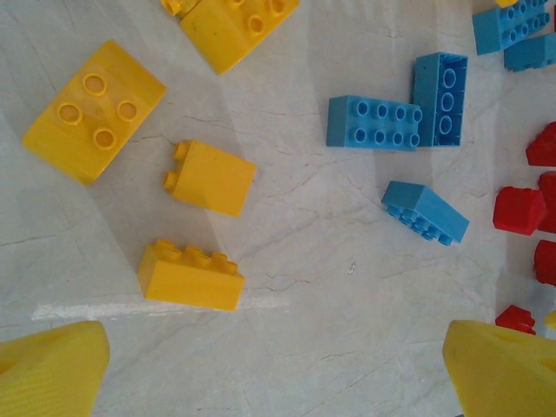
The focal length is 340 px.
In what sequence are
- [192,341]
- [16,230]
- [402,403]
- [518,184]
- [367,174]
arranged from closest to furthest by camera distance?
[16,230]
[192,341]
[367,174]
[402,403]
[518,184]

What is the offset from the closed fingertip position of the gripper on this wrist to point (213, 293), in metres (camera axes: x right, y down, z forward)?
(-0.031, 0.007, 0.080)

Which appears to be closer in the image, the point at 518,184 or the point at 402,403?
the point at 402,403

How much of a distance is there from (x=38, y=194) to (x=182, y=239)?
0.072 metres

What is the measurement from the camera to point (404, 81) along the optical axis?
248 mm

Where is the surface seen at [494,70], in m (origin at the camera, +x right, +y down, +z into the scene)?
(0.193, -0.121, 0.293)

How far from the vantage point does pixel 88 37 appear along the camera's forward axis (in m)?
0.156

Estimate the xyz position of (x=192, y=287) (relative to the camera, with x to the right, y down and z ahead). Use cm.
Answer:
(-3.9, 3.8, 16.7)

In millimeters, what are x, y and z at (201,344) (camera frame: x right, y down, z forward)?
(-44, 83, 210)

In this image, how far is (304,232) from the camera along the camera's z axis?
9.06 inches

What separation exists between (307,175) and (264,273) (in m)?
0.069

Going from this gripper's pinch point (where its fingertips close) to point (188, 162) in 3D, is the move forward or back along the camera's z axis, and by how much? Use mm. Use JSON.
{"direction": "forward", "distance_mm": 79}

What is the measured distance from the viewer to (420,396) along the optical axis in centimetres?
32.7

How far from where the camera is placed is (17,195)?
154 millimetres

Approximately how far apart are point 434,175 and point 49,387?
0.934ft

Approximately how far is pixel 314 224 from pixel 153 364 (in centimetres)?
13.1

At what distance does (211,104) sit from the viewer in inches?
7.36

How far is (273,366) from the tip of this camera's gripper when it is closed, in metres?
0.163

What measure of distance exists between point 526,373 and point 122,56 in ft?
0.588

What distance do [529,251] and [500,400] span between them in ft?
1.259

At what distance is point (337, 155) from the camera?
0.761ft

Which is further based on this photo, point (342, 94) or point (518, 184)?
point (518, 184)

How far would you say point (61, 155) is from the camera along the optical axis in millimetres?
147

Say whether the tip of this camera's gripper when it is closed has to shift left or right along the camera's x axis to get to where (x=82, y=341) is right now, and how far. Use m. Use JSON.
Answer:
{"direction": "left", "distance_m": 0.047}

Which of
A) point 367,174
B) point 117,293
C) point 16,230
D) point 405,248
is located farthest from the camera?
point 405,248

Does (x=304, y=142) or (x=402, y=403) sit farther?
(x=402, y=403)

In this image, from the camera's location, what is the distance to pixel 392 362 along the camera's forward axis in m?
0.297
